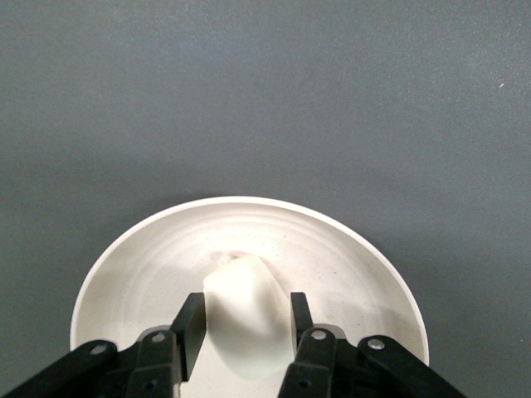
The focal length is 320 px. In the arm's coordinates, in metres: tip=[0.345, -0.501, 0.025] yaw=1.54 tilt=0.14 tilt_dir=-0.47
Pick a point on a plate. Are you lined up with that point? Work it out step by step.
Plate: at (135, 289)
Where the gripper would land: (247, 324)
Error right in the picture ≈ -0.069 m
Error up in the picture ≈ 0.007 m
Picture right, in the arm's axes = (cos(yaw), sin(yaw)) = (cos(1.54), sin(1.54)) = (0.031, 1.000)
Picture up, in the arm's axes = (-sin(yaw), cos(yaw)) = (-1.000, 0.031)
Move = error right · picture right + error up · picture up = -0.069 · (0.031, 1.000) + 0.007 · (-1.000, 0.031) = (-0.009, -0.069) m
New position = tip + move = (0.345, -0.501) + (-0.009, -0.069) = (0.336, -0.570) m
Distance to move = √((-0.009)² + (-0.069)²) = 0.070 m
Lined up (within 0.02 m)? 0.070 ≥ 0.02, so no
